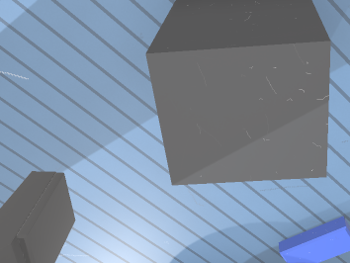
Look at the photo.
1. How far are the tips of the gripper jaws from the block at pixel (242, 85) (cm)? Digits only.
4.7
